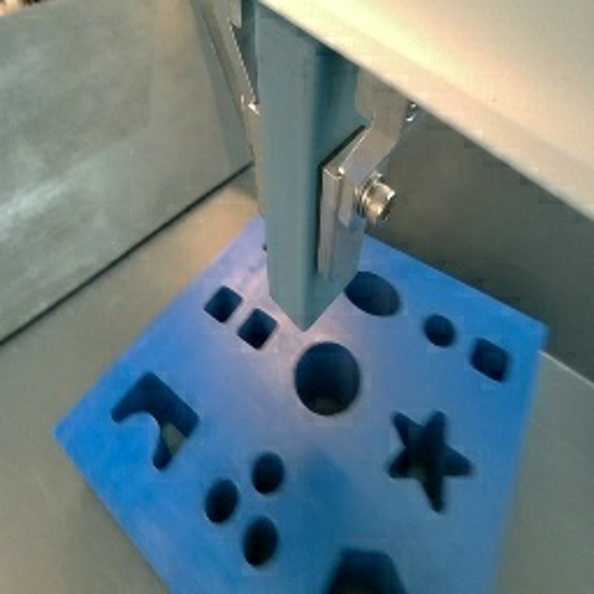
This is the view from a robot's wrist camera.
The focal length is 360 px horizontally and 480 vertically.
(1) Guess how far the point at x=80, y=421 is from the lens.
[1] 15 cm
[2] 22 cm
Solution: 2
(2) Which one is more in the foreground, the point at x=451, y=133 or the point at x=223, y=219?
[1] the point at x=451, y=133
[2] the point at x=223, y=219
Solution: 1
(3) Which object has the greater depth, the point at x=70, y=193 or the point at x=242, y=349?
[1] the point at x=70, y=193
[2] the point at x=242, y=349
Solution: 1
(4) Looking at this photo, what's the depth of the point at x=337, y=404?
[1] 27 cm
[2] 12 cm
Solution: 1
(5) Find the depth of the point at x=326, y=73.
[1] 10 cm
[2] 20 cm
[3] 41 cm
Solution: 1
